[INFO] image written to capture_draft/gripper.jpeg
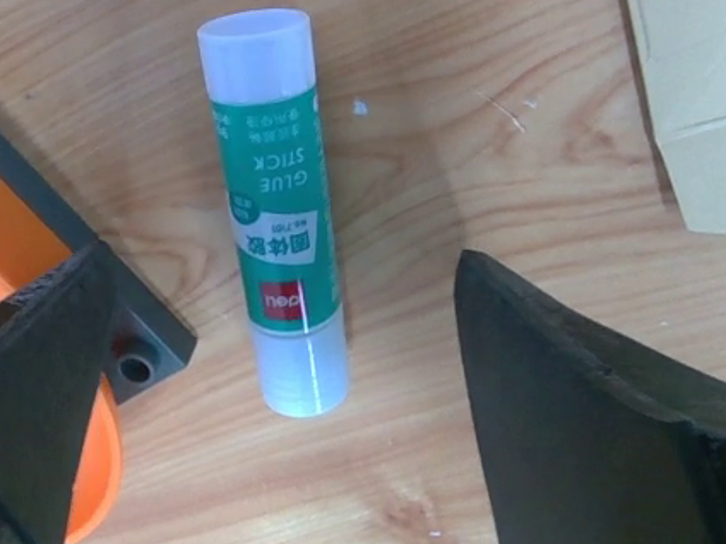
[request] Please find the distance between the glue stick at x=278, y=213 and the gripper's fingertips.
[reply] 1.8 centimetres
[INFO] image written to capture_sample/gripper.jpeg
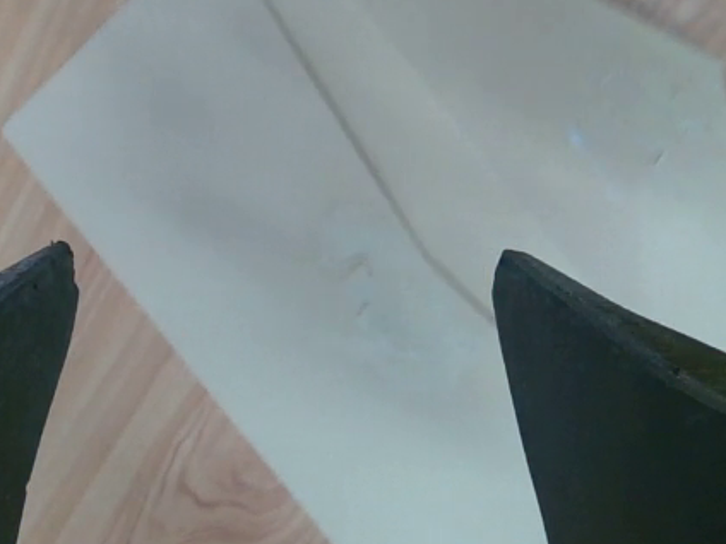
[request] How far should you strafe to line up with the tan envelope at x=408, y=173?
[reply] right 3.4 centimetres
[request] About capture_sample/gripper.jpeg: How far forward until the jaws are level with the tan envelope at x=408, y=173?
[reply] 5.0 centimetres
